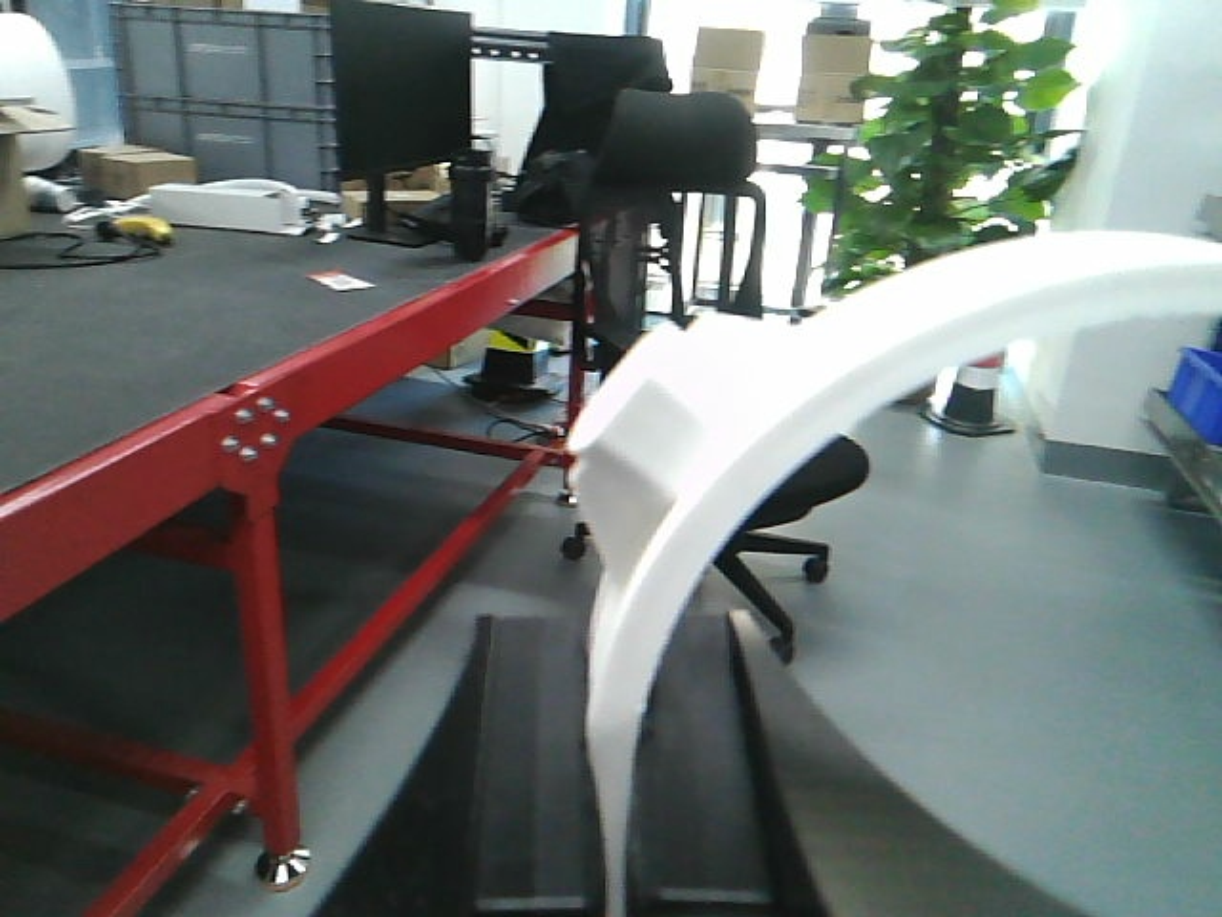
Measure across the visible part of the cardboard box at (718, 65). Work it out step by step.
Real size ≈ 22.6 cm
Endpoints: (693, 61), (757, 71)
Size in the image = √((757 − 693)² + (71 − 61)²) = 65 px
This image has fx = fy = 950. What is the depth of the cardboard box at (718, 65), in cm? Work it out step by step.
Depth = focal length × real size / size in the image = 950 × 22.6 / 65 = 330.3 cm
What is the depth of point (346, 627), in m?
2.01
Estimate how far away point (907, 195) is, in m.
3.01
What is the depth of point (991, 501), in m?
2.67
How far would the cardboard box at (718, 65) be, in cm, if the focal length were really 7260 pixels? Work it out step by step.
Depth = focal length × real size / size in the image = 7260 × 22.6 / 65 = 2524.2 cm
